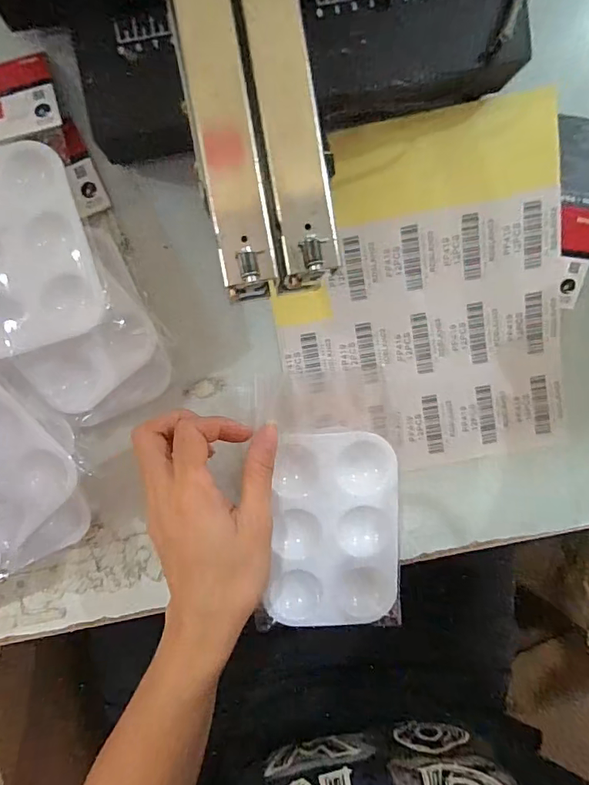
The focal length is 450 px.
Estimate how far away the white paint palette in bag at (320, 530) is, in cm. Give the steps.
Edges: (328, 431), (328, 627)
Physical span ≈ 12.4 cm
Span in pixels = 627 - 431 = 196 px
Depth = focal length · physical span / span in pixels = 450 · 12.4 / 196 = 28.5 cm
